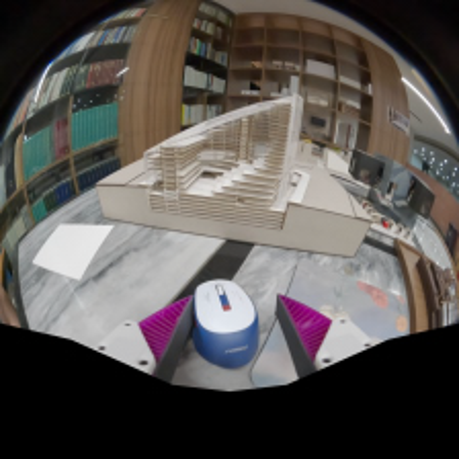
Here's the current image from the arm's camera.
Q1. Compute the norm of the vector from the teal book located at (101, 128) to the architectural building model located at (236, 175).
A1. 137.0 cm

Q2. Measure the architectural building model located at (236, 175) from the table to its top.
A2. 22.0 cm

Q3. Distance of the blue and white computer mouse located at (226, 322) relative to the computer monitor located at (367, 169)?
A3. 59.7 cm

